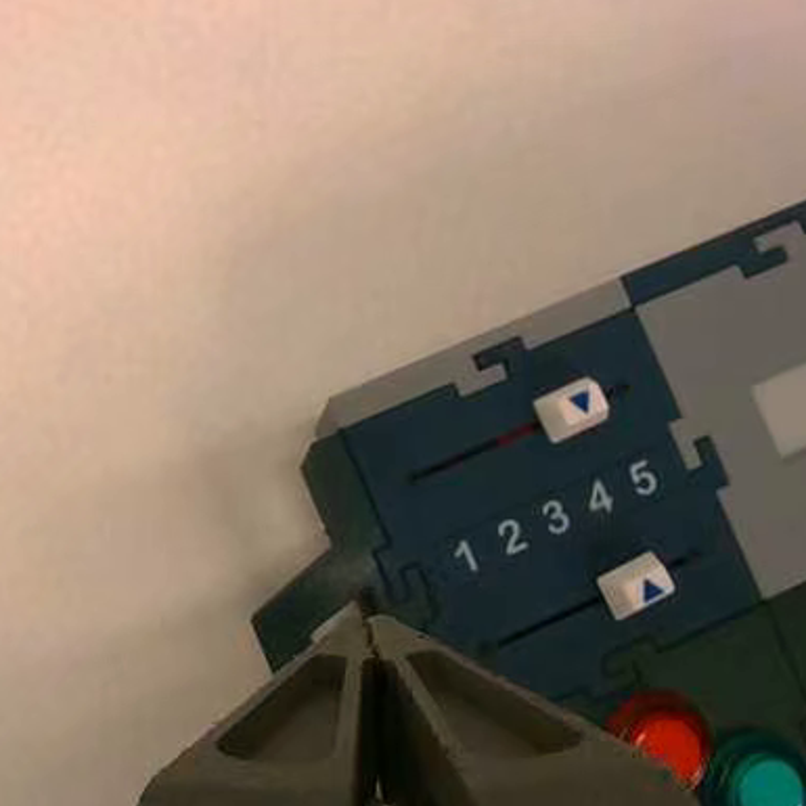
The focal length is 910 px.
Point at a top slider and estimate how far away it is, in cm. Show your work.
Location: (574, 407)
Endpoints: (541, 423), (604, 394)
Apparent size = √((604 − 541)² + (423 − 394)²) = 69 px
Actual size ≈ 2.0 cm
Distance = focal length × actual size ÷ apparent size = 910 × 2.0 ÷ 69 = 26.4 cm
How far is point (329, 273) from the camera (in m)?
0.365
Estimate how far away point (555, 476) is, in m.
0.276
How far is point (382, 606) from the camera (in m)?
0.270
